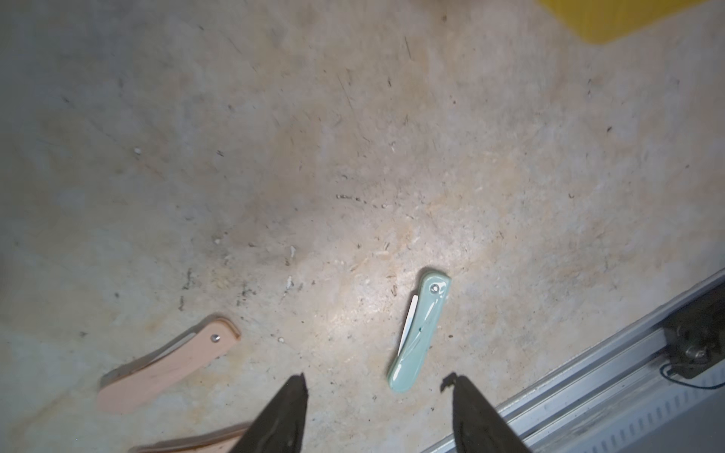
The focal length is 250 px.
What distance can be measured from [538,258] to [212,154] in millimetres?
247

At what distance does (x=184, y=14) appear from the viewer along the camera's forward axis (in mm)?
139

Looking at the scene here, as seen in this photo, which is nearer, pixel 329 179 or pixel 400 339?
pixel 329 179

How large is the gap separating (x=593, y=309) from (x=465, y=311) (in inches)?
4.90

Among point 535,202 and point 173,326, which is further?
point 535,202

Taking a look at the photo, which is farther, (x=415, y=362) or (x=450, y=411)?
(x=450, y=411)

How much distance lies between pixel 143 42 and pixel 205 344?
172 mm

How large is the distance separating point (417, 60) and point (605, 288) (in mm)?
238

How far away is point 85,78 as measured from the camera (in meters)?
0.139

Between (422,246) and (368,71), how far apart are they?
0.115 meters

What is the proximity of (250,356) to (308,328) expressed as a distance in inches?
1.82

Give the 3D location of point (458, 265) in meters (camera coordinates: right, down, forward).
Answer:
(0.068, 0.020, 0.197)

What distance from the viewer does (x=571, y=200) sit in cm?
19.9

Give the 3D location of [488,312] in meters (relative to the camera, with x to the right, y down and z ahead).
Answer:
(0.097, 0.057, 0.210)

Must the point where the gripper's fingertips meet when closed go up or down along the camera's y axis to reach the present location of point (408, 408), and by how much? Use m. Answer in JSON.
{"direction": "down", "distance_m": 0.086}

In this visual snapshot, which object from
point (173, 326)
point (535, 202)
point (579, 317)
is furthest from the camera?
point (579, 317)

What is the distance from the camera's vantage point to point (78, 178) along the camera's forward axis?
14.8cm

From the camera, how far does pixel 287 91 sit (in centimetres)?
15.4

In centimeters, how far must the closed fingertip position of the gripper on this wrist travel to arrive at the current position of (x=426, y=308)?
10.4

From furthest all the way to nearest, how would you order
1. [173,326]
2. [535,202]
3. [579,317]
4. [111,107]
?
[579,317], [535,202], [173,326], [111,107]

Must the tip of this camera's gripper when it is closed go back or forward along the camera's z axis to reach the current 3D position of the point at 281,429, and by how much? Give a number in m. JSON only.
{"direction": "back", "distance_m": 0.026}

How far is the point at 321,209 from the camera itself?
0.564 feet

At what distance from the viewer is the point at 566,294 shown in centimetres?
21.9

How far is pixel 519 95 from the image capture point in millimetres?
176

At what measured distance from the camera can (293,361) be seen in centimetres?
19.3

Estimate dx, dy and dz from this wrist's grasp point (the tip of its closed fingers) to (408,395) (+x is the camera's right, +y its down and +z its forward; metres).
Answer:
(0.032, 0.074, 0.120)

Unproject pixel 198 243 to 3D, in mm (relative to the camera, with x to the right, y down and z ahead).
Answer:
(-112, 3, 165)
